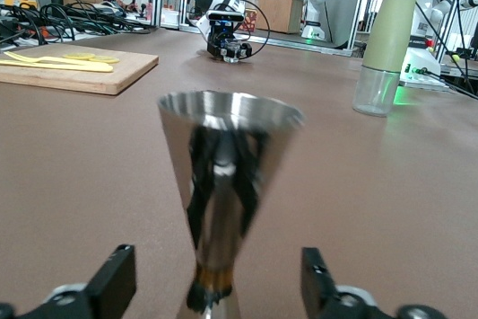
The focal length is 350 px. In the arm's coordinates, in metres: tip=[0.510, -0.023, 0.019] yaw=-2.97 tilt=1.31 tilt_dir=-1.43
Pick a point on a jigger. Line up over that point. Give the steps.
Jigger: pixel (229, 150)
Spot straight below the gripper: (212, 312)
Offset right in the picture ≈ -0.002 m
Offset up in the picture ≈ -0.028 m, ignoring height (the point only appears above the landing spot because of the viewpoint)
Picture right, in the arm's axes = (cos(yaw), sin(yaw)) = (cos(-2.97), sin(-2.97)) = (-0.985, -0.171)
Picture up, in the arm's axes = (-sin(yaw), cos(yaw)) = (0.171, -0.985)
Move = offset right · picture right + offset up · picture up = -0.002 · (-0.985, -0.171) + (-0.028) · (0.171, -0.985) = (-0.003, 0.028) m
Target = tip + move = (0.510, -0.023) + (-0.003, 0.028) = (0.507, 0.005) m
Length of the move = √((-0.003)² + 0.028²) = 0.028 m
Already lined up (within 0.02 m)? 0.028 ≥ 0.02, so no
